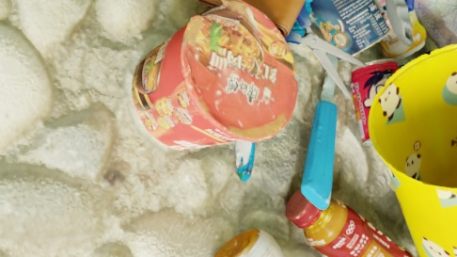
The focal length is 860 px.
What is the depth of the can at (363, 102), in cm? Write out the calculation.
Edges: (394, 60), (361, 139)
True size parallel to the image plane ≈ 10.4 cm
Size in the image = √((394 - 361)² + (139 - 60)²) = 86 px
Distance = focal length · true size / size in the image = 860 · 10.4 / 86 = 104.0 cm
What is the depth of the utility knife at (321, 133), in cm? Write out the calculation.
Edges: (328, 76), (314, 205)
True size parallel to the image plane ≈ 14.7 cm
Size in the image = √((328 - 314)² + (205 - 76)²) = 130 px
Distance = focal length · true size / size in the image = 860 · 14.7 / 130 = 97.2 cm
